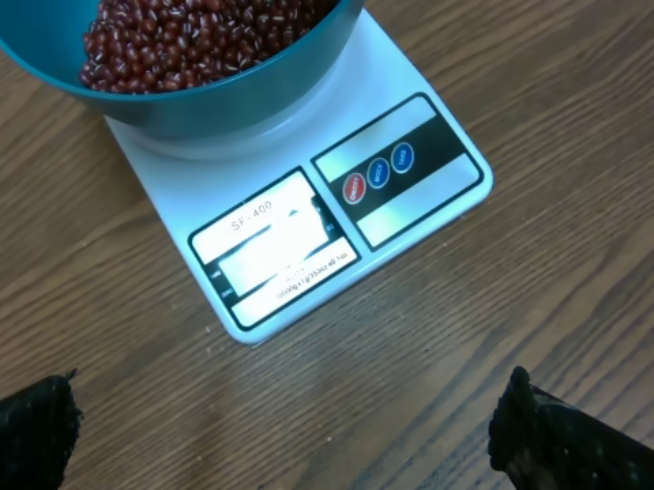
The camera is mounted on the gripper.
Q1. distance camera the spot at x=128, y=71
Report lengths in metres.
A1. 0.192 m

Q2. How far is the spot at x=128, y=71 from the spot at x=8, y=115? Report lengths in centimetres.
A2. 12.9 cm

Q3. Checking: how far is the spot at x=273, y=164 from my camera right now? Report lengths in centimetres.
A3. 22.1 cm

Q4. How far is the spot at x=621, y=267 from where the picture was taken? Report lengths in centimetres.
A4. 22.3 cm

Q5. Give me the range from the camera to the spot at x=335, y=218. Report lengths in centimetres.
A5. 21.7 cm

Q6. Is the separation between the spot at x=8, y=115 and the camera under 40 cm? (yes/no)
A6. Yes

